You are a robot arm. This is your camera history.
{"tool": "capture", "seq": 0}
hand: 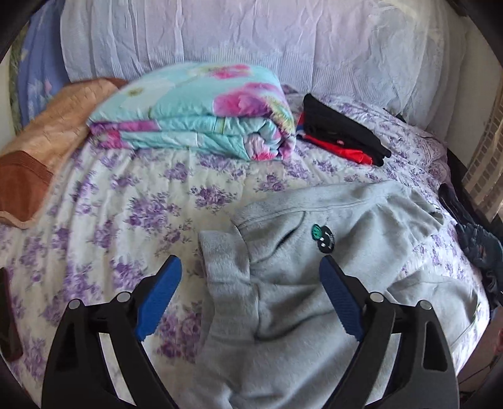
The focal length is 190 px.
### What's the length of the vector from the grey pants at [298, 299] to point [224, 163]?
~257 mm.

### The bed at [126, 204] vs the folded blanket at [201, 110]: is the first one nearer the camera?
Yes.

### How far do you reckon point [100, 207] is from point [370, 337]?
~319 mm.

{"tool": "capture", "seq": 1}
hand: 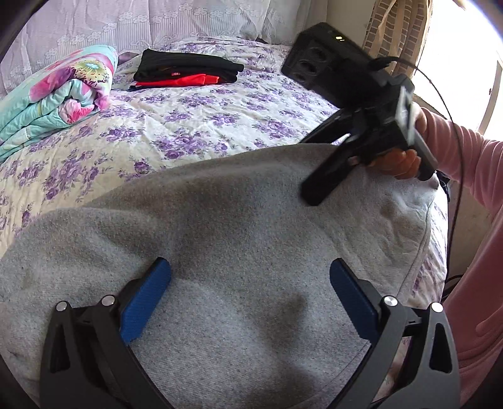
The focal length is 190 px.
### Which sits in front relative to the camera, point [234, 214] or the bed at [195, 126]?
Point [234, 214].

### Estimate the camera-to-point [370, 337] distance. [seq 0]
~46 mm.

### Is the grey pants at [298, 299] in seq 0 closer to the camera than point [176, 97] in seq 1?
Yes.

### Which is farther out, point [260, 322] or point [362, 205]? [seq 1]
Point [362, 205].

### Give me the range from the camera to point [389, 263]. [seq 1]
~146 mm.

